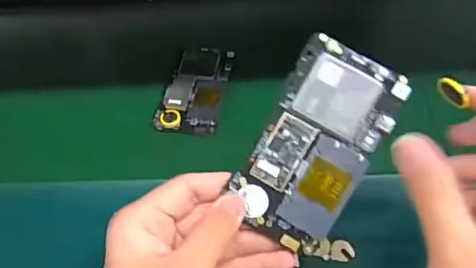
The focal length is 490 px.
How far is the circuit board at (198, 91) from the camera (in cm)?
53.1
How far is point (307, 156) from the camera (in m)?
0.299
